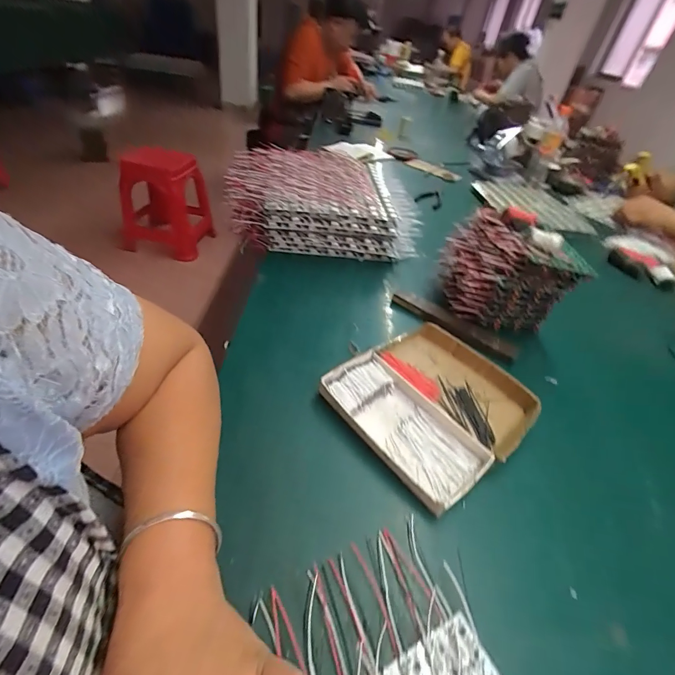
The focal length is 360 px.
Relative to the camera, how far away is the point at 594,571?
327mm

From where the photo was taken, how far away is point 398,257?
2.268 ft

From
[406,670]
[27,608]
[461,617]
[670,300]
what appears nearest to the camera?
[27,608]

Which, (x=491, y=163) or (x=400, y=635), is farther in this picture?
(x=491, y=163)

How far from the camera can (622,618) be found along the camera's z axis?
0.990 ft

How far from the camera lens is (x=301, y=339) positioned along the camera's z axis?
50.9 cm

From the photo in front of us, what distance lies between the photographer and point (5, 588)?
0.152 meters

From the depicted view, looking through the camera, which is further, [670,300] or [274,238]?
[670,300]

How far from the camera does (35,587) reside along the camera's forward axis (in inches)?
6.37

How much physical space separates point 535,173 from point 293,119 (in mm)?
1326

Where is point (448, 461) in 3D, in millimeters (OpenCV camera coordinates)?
(118, 133, 384)

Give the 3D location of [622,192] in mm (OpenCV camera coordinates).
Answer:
(841, -427, 1063)

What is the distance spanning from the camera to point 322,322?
1.756 ft

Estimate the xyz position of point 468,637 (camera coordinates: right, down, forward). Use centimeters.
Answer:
(10.0, 23.0, 27.6)

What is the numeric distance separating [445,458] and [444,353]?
159mm

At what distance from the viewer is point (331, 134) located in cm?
143.1

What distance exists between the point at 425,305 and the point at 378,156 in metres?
0.851

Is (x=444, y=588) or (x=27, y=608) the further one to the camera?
(x=444, y=588)

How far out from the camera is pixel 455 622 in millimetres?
282

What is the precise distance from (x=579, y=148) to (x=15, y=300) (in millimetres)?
1582

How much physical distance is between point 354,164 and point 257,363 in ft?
1.668

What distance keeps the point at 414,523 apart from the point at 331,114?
1.818 meters

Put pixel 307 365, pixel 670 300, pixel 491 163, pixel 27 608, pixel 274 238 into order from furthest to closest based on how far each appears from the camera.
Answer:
pixel 491 163 → pixel 670 300 → pixel 274 238 → pixel 307 365 → pixel 27 608
